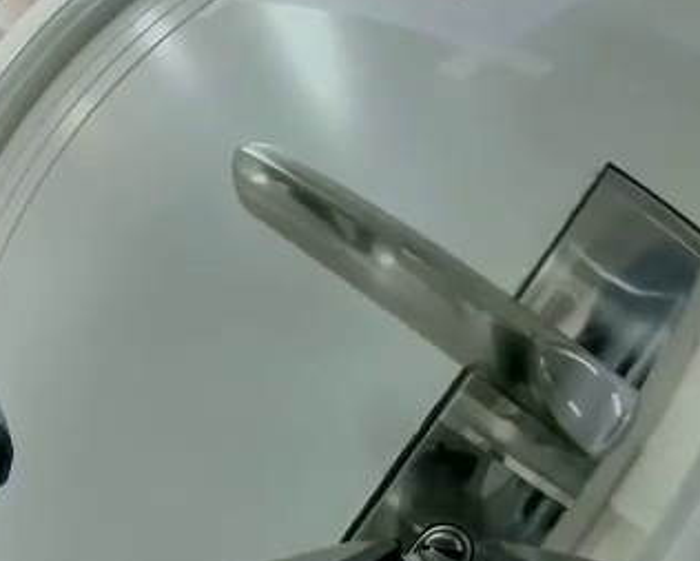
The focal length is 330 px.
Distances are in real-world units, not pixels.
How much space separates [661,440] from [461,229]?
131mm

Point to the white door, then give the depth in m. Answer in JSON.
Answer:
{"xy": [171, 260], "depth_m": 0.201}

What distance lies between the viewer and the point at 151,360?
18.2 centimetres

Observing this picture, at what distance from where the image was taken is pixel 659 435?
8.8 centimetres

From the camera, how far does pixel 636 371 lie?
0.101m

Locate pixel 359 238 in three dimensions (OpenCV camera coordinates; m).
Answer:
(0.002, -0.011, 0.088)

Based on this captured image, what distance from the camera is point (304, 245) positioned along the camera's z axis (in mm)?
103

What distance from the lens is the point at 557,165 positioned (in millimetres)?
155

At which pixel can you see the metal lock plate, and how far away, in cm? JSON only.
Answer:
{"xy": [612, 291], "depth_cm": 11.8}

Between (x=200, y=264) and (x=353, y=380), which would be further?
(x=200, y=264)

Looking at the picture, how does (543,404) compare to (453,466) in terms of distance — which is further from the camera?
(453,466)

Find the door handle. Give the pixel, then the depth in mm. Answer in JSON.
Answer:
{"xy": [393, 269], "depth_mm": 83}

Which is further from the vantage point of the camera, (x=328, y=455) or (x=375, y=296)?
(x=328, y=455)

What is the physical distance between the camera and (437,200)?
0.165 metres

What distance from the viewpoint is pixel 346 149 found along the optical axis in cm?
19.3

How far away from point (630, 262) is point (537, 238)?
0.045m

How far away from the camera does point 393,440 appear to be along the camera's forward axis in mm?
129

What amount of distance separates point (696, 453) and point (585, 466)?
43 millimetres

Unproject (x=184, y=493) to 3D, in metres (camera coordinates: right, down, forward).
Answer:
(-0.092, 0.102, 0.149)

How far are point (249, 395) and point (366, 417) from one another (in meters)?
0.060
